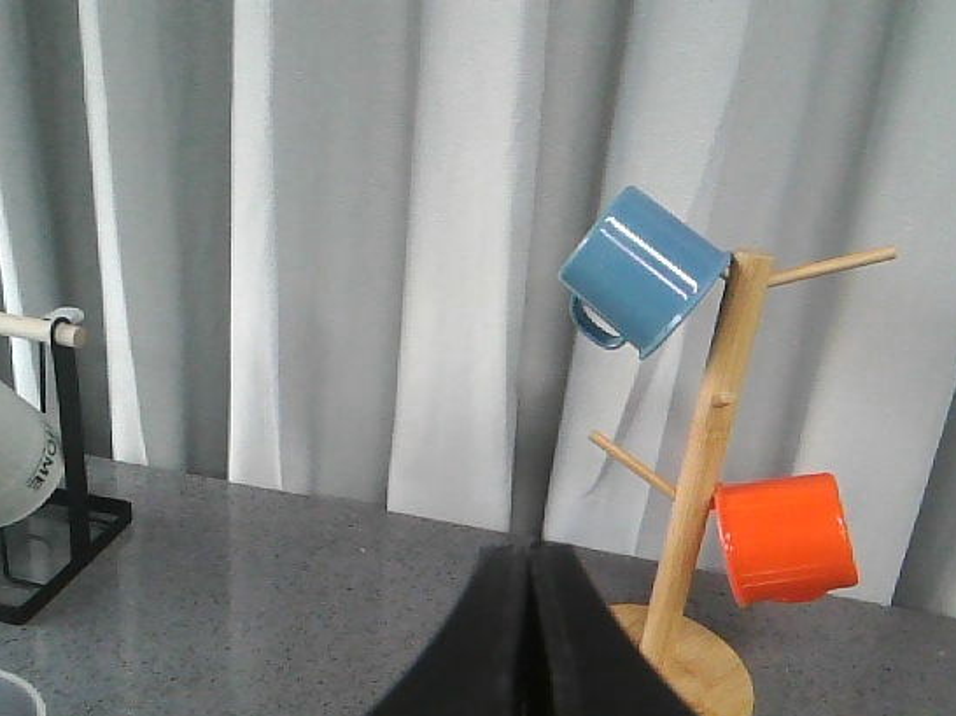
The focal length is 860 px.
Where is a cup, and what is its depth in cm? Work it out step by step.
Pixel: (641, 270)
Endpoints: (583, 238), (685, 315)
Span in pixels = sqrt((685 - 583)**2 + (315 - 238)**2) = 128 px
True span ~ 6.6 cm
Distance = focal length * true span / span in pixels = 860 * 6.6 / 128 = 44.3 cm
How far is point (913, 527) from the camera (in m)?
0.646
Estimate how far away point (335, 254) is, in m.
0.661
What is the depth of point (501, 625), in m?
0.089
